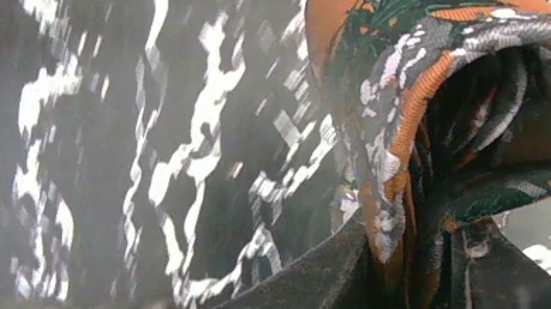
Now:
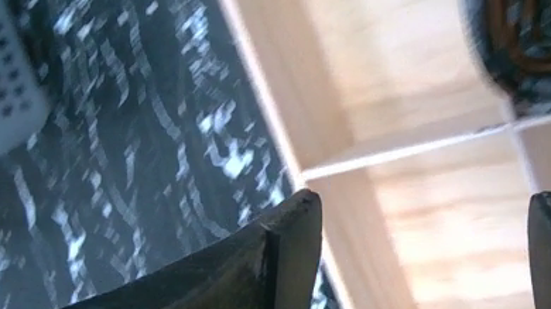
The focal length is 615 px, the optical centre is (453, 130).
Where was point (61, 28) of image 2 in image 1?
out of view
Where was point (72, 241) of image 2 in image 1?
[216, 78]
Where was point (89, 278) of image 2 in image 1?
[221, 136]
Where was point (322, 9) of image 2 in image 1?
out of view
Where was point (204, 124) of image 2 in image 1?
out of view
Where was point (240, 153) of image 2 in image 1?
out of view
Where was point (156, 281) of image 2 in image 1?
on the gripper
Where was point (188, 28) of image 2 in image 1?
out of view
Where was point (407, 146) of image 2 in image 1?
out of view
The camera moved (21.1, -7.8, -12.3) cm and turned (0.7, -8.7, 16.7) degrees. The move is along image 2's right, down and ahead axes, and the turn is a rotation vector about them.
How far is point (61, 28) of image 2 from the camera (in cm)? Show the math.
Match in image 1: out of view, so can't triangulate
Estimated depth ≈ 39.4 cm
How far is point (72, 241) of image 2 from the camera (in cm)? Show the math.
Match in image 1: (216, 78)
Lens distortion: small
With the camera's turn undone = (216, 78) rotated by (-0.7, 8.7, -16.7) degrees = (313, 142)
Shift in x = 313 − 72 = 241 px
Pixels from centre = 313 − 453 = -140 px
Depth = (focal length × move right − pixels from centre × move ahead) / shift = (615 × 21.1 − (-140) × (-12.3)) / 241 = (12976.5 − 1722) / 241 = 11254.5 / 241 = 46.7 cm
